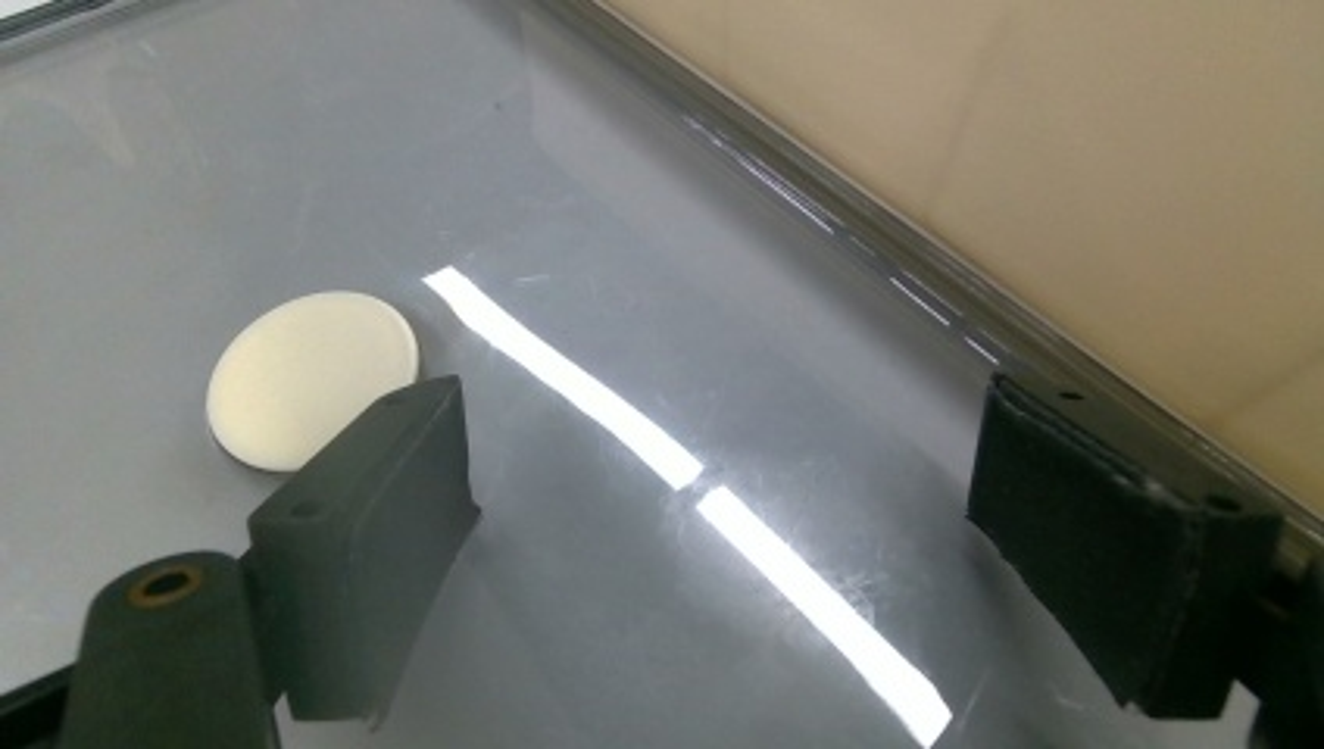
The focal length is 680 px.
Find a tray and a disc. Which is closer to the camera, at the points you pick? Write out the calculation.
Tray: at (626, 188), depth ≈ 14.2 cm
Disc: at (316, 376), depth ≈ 11.6 cm
Comparison: 11.6 < 14.2
Answer: disc
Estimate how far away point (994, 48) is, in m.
0.097
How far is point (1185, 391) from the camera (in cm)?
10.4
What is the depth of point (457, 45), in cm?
16.8
